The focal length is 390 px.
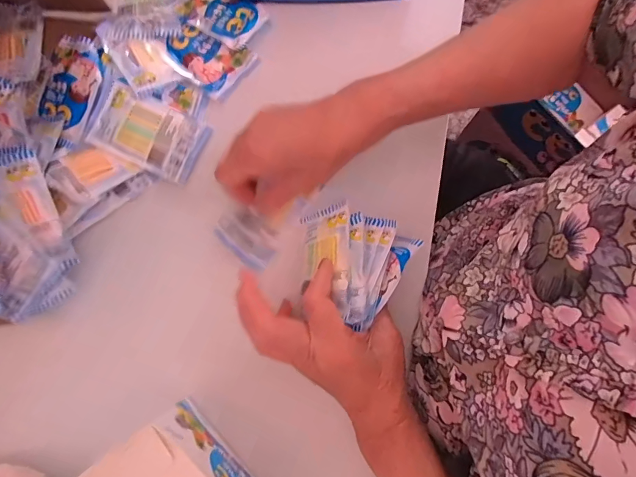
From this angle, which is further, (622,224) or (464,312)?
(464,312)

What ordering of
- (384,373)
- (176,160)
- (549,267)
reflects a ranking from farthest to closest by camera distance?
1. (176,160)
2. (384,373)
3. (549,267)

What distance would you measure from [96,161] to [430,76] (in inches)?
11.84

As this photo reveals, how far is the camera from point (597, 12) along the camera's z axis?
26.4 cm

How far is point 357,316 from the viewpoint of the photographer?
29.4 centimetres

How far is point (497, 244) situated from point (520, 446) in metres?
0.147

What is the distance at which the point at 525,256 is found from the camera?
24.9cm

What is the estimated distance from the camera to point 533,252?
0.793ft

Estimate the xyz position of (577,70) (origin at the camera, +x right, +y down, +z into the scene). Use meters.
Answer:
(0.197, -0.127, 0.294)

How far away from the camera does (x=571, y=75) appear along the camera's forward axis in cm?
29.6

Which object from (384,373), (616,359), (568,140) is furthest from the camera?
(568,140)

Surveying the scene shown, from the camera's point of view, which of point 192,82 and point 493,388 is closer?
point 493,388

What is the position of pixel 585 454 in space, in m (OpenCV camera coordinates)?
(0.127, 0.102, 0.184)

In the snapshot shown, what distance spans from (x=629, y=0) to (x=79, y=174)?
1.427ft

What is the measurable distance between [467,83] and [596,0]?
9.6cm

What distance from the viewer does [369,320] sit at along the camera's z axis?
0.301m

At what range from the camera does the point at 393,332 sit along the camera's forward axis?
0.305 meters

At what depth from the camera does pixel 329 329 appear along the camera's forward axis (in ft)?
0.928

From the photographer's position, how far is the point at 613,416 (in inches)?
6.80

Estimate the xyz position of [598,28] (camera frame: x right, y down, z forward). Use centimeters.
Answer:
(19.1, -14.3, 26.4)

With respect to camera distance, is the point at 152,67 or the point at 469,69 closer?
the point at 469,69

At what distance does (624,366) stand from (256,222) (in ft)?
0.902

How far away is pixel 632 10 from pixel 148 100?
1.249 ft
